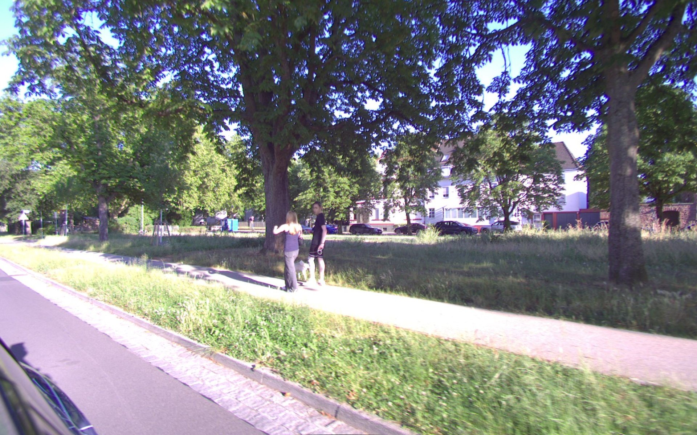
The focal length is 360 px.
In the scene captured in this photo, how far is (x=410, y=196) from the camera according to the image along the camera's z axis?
41.0 metres

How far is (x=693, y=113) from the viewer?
8463 millimetres

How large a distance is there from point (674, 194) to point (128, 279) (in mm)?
31624

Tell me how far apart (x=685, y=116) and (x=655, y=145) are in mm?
18790

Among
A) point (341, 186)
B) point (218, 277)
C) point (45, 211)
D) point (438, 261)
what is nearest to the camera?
point (218, 277)

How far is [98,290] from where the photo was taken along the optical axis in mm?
7919

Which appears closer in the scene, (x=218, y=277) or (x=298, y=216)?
(x=298, y=216)

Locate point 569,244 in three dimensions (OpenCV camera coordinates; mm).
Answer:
(7761, 946, 12406)

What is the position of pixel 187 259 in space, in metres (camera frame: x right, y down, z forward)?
(-6.13, 1.67, 14.28)

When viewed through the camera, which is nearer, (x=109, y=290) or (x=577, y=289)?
(x=577, y=289)

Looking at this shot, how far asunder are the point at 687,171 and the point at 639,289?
22.1 meters

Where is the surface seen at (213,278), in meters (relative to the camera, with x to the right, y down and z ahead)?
(-3.51, 1.64, 9.79)

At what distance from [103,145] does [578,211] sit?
4888 centimetres

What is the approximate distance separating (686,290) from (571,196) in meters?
44.5

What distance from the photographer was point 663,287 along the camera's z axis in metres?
5.91

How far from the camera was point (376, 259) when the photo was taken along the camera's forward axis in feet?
37.0

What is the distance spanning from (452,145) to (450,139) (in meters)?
0.35

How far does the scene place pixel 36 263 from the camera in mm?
14185

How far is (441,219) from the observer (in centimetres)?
5141

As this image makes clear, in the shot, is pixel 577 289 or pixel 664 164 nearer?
pixel 577 289

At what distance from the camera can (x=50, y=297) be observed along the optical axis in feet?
27.6

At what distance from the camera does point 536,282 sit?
6.89 m

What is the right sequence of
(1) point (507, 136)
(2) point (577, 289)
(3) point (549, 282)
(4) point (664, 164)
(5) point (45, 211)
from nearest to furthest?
(2) point (577, 289) < (3) point (549, 282) < (1) point (507, 136) < (4) point (664, 164) < (5) point (45, 211)
